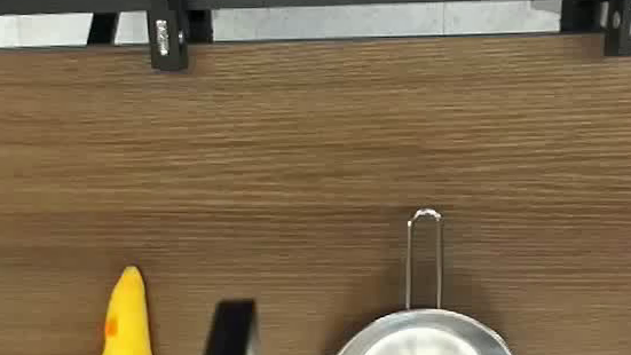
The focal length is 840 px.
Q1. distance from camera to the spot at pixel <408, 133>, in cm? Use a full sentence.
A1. The spot at pixel <408, 133> appears at a camera distance of 52.5 cm.

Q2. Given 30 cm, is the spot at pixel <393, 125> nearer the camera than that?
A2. Nope

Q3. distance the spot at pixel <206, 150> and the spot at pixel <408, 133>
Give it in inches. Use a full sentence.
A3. As the crow flies, the spot at pixel <206, 150> to the spot at pixel <408, 133> is 5.0 in.

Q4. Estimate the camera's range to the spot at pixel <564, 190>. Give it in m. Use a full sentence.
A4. The estimated depth of the spot at pixel <564, 190> from the camera is 0.532 m.

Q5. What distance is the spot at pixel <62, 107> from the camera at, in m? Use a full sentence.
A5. The distance from the camera to the spot at pixel <62, 107> is 0.531 m.

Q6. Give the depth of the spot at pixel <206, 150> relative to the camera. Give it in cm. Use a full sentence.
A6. The spot at pixel <206, 150> appears at a camera distance of 53.5 cm.

